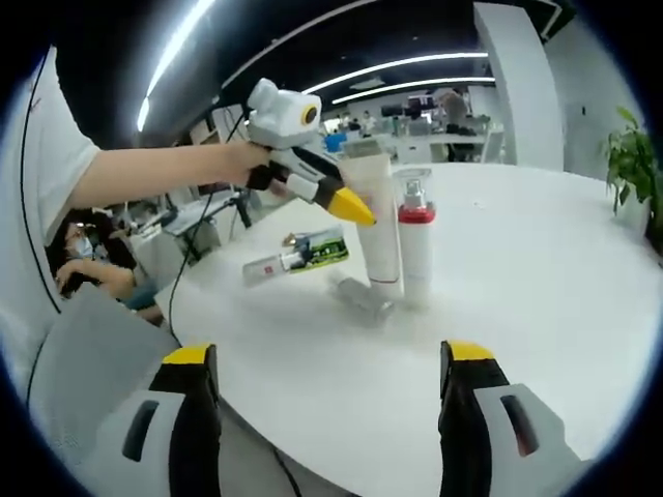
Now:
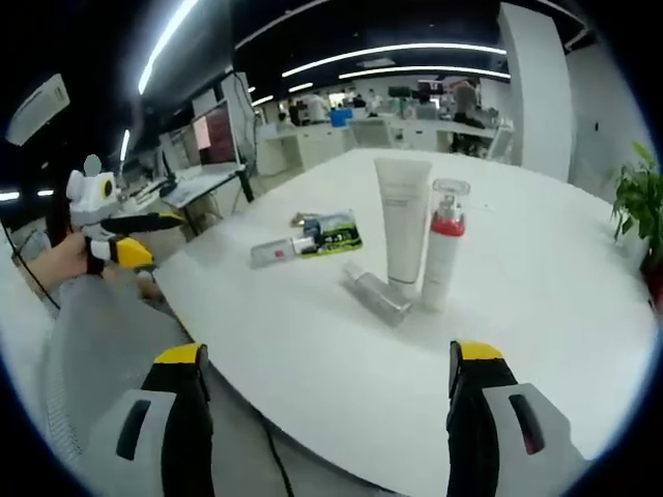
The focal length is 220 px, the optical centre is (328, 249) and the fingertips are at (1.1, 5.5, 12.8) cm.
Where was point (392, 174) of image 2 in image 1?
[355, 172]
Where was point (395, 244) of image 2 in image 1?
[370, 244]
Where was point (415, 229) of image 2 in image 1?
[386, 224]
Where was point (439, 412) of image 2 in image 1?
[430, 413]
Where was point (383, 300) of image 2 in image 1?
[364, 302]
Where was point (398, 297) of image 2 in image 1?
[377, 296]
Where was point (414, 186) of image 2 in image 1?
[377, 180]
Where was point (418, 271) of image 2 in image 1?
[397, 269]
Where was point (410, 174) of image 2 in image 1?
[372, 168]
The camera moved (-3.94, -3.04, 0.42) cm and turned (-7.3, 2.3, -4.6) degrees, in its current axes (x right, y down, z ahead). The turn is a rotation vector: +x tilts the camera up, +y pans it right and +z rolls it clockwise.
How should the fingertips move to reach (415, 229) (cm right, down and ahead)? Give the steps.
In image 1: (386, 224)
Lens distortion: too large to triangulate
Depth ≈ 22.9 cm
Right of the camera ≈ 9.7 cm
Down from the camera ≈ -2.2 cm
Offset = (right, down, depth) - fingertips = (9.7, -2.2, 22.9) - (1.1, 5.5, 12.8) = (8.6, -7.7, 10.1) cm
Is that point where the fingertips would close? no
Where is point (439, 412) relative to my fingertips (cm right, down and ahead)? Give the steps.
In image 1: (430, 413)
Lens distortion: too large to triangulate
Depth ≈ 15.7 cm
Right of the camera ≈ 11.5 cm
Down from the camera ≈ 16.8 cm
Offset = (right, down, depth) - fingertips = (11.5, 16.8, 15.7) - (1.1, 5.5, 12.8) = (10.4, 11.3, 2.9) cm
Is that point where the fingertips would close? no
